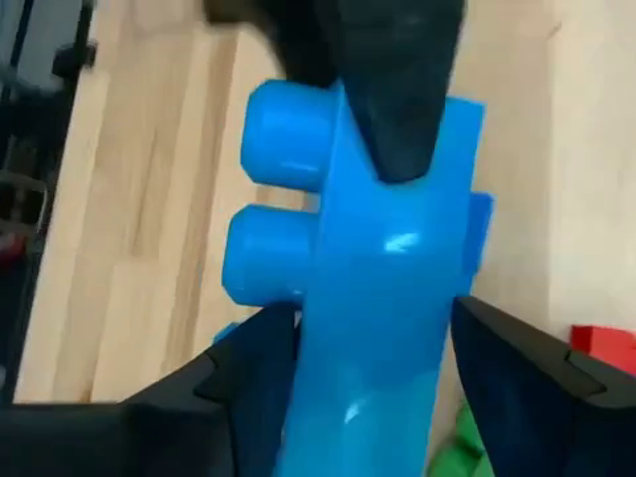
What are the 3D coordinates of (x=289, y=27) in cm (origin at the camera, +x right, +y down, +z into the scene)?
(-0.9, -6.5, 13.1)

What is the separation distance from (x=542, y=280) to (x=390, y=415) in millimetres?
174

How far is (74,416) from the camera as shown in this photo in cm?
3.5

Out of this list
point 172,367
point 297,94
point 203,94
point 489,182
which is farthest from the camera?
point 203,94

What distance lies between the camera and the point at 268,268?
3.92 inches

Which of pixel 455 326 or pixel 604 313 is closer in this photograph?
pixel 455 326

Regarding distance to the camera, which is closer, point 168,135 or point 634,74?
point 634,74

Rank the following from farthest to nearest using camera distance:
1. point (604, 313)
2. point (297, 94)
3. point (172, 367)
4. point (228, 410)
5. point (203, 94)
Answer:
point (203, 94)
point (172, 367)
point (604, 313)
point (297, 94)
point (228, 410)

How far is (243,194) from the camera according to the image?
331 mm

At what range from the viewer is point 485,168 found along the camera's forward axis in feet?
0.865

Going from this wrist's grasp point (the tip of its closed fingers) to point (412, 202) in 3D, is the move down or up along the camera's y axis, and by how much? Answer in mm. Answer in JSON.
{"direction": "up", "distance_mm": 28}

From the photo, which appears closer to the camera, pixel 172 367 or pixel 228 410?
pixel 228 410

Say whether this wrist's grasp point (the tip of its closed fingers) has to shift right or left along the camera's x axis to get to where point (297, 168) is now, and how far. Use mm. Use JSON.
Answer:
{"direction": "left", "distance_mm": 19}

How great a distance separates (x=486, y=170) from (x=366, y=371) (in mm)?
200

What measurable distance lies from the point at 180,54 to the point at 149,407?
40.8 centimetres

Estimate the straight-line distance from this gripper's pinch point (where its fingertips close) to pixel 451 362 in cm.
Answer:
16.3

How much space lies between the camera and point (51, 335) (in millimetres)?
379

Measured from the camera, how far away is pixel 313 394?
102 millimetres

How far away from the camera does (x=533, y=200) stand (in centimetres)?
24.9

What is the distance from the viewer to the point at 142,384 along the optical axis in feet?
1.083

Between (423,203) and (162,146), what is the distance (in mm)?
325

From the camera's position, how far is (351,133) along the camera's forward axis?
97 mm

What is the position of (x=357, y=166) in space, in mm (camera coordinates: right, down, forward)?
(9, -17, 98)

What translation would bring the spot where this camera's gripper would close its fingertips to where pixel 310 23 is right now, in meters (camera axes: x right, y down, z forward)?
(-0.016, -0.085, 0.022)

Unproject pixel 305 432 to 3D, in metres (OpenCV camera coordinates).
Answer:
(-0.003, 0.047, 0.103)

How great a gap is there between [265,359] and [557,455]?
49 mm
